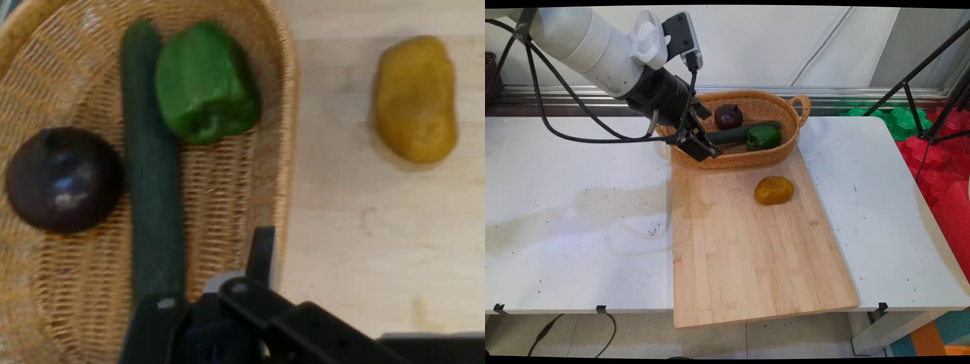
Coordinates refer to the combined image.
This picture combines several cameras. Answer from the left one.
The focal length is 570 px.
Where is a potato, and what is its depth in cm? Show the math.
Location: (414, 98)
Edges: (410, 38), (416, 163)
Span in the image = √((416 - 410)² + (163 - 38)²) = 125 px
Real span ≈ 9.1 cm
Distance from the camera = focal length × real span / span in the image = 570 × 9.1 / 125 = 41.5 cm
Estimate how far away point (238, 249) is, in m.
0.421
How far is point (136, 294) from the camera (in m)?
0.367
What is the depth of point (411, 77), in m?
0.395
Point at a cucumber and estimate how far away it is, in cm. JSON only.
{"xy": [152, 182], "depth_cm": 40.6}
